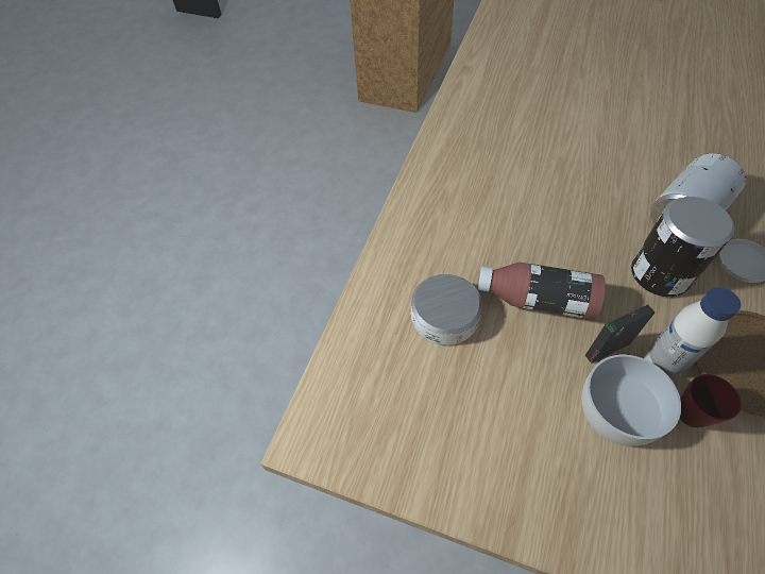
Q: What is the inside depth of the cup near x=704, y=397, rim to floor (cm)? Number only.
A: 4.2
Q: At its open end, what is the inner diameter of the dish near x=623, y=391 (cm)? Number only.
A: 8.8
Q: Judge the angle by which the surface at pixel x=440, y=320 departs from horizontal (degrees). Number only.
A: 0
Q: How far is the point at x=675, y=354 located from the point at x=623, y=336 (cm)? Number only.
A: 5.3
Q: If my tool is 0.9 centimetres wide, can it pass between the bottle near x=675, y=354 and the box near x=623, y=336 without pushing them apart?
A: Yes.
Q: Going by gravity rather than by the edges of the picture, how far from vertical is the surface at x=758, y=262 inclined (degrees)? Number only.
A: 90
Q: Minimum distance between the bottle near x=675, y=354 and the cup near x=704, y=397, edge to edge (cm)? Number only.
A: 1.7
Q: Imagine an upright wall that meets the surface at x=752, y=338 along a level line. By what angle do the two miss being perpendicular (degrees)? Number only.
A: 0
